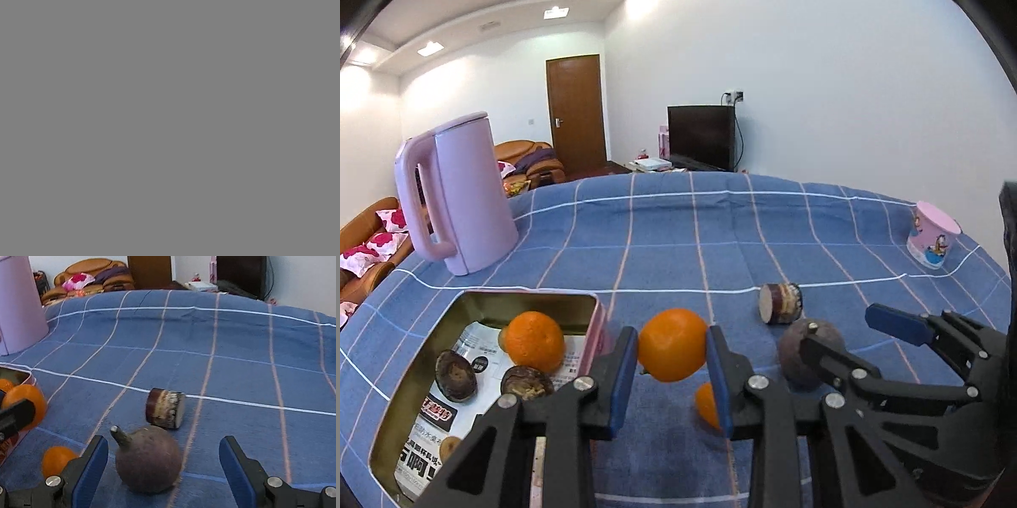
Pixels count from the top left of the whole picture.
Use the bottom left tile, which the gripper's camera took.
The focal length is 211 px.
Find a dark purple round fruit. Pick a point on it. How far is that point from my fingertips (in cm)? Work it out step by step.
Where the fingertips would meet: pixel (163, 441), depth ≈ 12.9 cm
Dark purple round fruit: pixel (148, 464), depth ≈ 12.4 cm
Forward = object depth − fingertip depth = 12.4 − 12.9 = -0.5 cm
Right of the fingertips ≈ -0.9 cm
Down from the fingertips ≈ 1.3 cm
Total distance = √(forward² + right² + down²) = √((-0.5)² + (-0.9)² + 1.3²) = 1.7 cm
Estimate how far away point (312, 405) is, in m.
0.193
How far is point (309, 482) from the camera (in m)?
0.126
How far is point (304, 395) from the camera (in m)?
0.209
